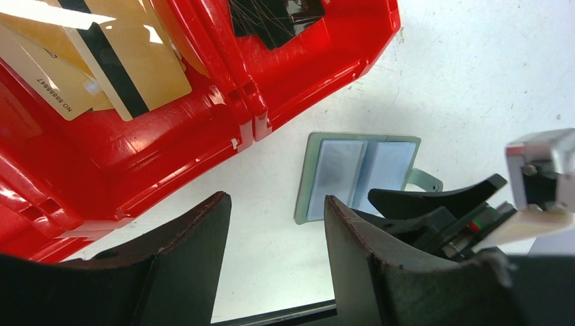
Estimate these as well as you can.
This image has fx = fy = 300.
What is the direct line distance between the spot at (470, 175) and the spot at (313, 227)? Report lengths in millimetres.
278mm
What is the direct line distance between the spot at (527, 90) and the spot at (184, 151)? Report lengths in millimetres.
487mm
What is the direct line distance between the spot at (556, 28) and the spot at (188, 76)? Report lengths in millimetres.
490mm
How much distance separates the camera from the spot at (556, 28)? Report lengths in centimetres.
40.3cm
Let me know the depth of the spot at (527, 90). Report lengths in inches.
17.0in
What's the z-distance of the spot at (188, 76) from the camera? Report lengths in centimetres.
22.5cm
